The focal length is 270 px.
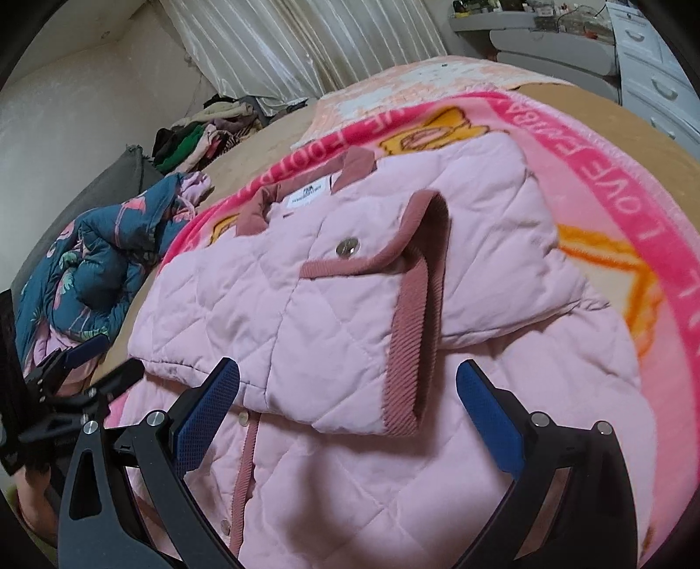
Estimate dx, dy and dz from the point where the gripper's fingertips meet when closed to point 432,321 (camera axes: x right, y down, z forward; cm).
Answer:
(4.2, -1.9, 0.3)

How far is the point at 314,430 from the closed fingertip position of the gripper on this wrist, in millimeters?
63

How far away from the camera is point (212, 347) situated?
0.188 m

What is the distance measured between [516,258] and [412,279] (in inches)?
2.72

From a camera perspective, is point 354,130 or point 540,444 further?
point 354,130

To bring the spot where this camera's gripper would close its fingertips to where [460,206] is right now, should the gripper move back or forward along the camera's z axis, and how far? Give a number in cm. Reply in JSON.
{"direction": "forward", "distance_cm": 4.3}

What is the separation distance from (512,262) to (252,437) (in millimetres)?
212

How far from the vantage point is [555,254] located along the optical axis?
13.3 centimetres

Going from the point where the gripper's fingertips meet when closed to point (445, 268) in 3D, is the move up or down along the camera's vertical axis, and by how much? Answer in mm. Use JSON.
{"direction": "up", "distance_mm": 48}

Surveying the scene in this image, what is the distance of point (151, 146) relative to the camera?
1.739 meters

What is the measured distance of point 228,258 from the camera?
23.6 cm

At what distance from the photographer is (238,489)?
0.142 m

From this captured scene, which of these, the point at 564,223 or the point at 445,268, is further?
the point at 564,223

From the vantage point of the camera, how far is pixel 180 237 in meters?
0.613

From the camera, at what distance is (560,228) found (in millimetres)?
176

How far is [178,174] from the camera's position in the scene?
83.4 centimetres

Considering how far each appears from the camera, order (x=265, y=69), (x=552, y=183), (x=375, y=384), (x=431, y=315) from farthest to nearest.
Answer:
(x=265, y=69), (x=552, y=183), (x=431, y=315), (x=375, y=384)

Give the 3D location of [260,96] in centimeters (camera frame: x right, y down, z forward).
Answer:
(-83.0, -181.4, 197.8)

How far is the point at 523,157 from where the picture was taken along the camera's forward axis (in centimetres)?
17.2

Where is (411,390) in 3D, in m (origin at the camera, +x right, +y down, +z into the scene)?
(0.025, 0.040, 0.099)

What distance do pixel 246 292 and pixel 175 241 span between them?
1.906 ft

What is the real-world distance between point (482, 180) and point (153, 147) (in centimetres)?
258.8

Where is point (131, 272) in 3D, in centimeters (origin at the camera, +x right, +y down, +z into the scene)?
(-72.7, -5.1, 68.3)

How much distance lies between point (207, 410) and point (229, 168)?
4.053ft

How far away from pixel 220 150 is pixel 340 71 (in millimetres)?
1274

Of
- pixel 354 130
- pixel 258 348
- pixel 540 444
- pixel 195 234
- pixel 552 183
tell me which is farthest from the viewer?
pixel 195 234

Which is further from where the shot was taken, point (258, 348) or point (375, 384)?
point (258, 348)
